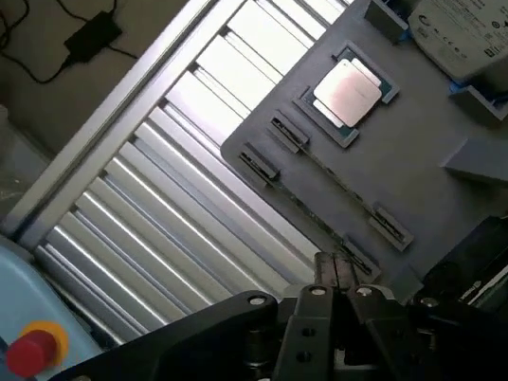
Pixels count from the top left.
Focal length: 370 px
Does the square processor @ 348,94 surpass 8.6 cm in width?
No
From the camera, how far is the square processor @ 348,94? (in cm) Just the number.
28.6
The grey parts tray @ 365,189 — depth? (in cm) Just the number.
30.2
